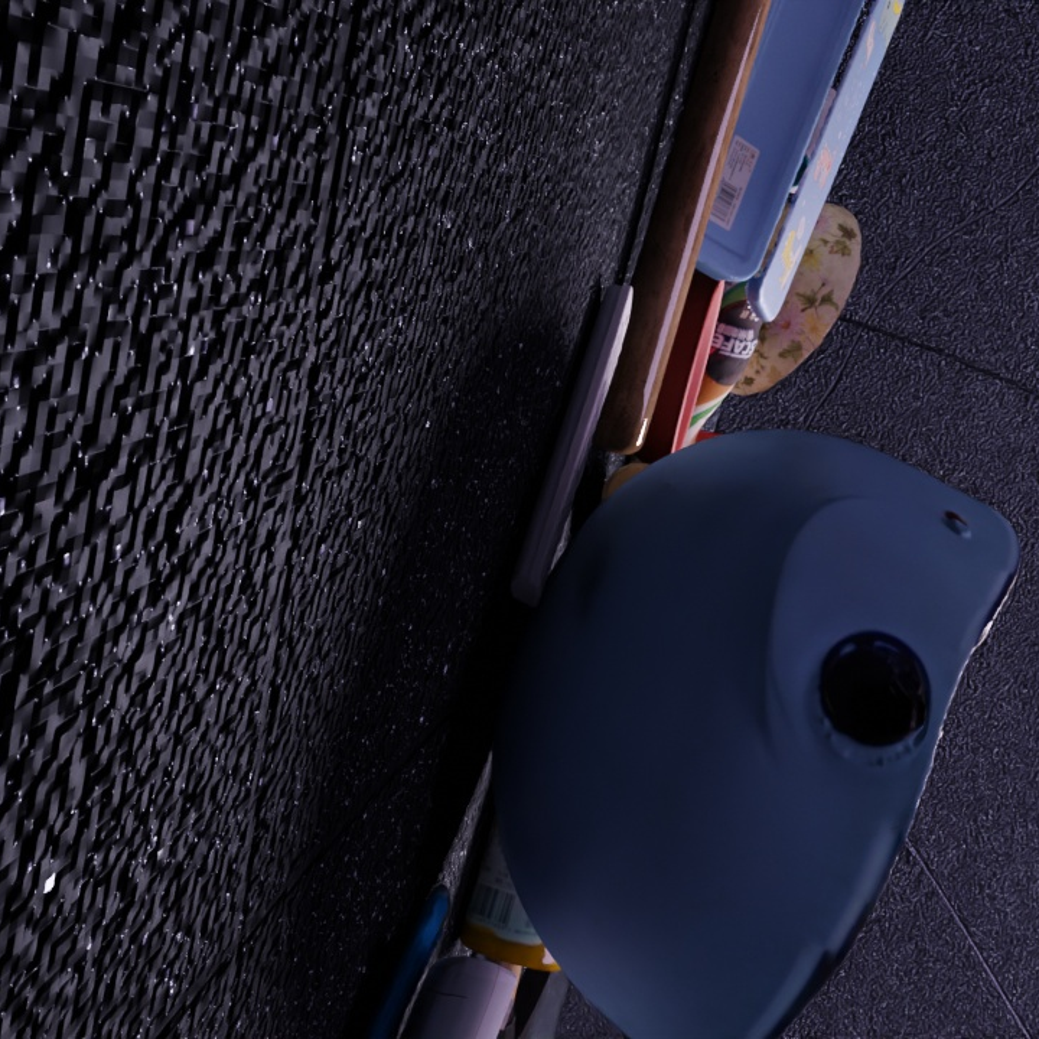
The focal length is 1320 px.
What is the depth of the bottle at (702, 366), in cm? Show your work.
Opposite edges: (699, 273), (622, 473)
Actual span ≈ 13.5 cm
Span in pixels = √((699 - 622)² + (473 - 273)²) = 214 px
Distance = focal length · actual span / span in pixels = 1320 · 13.5 / 214 = 83.3 cm
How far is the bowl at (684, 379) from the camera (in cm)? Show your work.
Opposite edges: (714, 280), (653, 461)
Actual span ≈ 10.7 cm
Span in pixels = √((714 - 653)² + (461 - 280)²) = 191 px
Distance = focal length · actual span / span in pixels = 1320 · 10.7 / 191 = 73.9 cm
